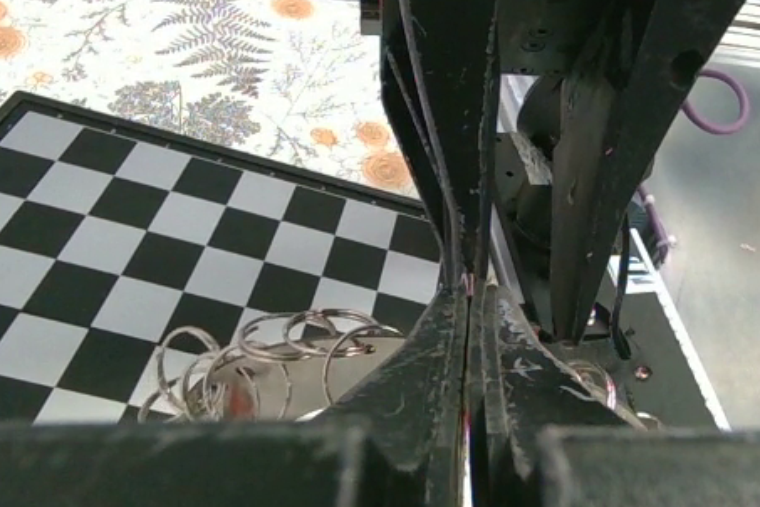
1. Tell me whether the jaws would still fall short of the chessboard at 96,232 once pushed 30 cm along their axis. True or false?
false
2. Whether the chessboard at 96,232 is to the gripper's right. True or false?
false
